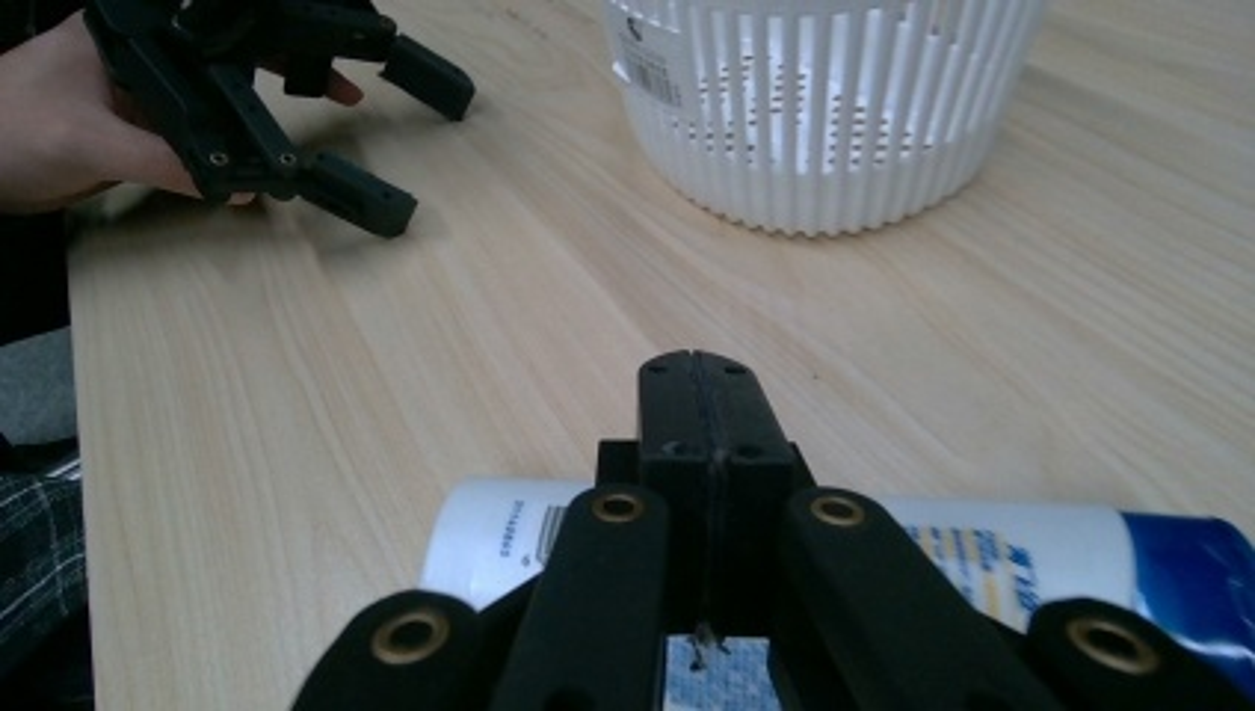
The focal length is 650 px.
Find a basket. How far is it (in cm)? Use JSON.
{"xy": [812, 105], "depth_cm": 18.5}
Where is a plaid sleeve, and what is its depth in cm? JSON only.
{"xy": [39, 502], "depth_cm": 24.1}
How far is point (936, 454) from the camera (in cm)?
17.7
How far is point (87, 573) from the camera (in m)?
0.22
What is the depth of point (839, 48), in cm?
17.2
